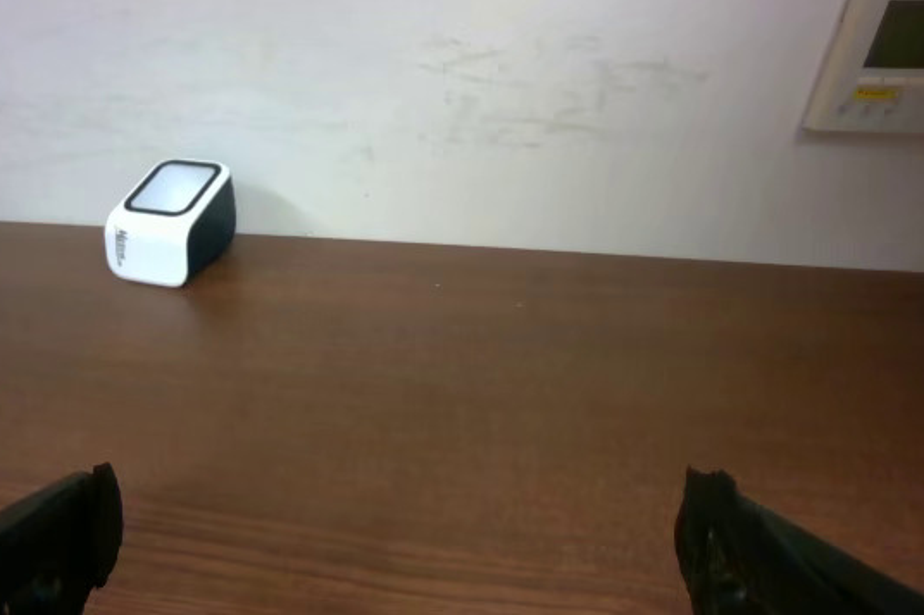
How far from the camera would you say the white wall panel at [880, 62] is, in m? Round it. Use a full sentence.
The z-distance from the camera to the white wall panel at [880, 62] is 0.49 m.
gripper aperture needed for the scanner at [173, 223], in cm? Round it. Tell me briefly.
The estimated width of the scanner at [173, 223] is 12 cm.
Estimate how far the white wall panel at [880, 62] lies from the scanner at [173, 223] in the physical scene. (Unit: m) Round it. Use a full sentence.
The real-world distance between the scanner at [173, 223] and the white wall panel at [880, 62] is approximately 0.64 m.
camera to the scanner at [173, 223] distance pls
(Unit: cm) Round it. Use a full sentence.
From where the picture was taken, the scanner at [173, 223] is about 51 cm away.
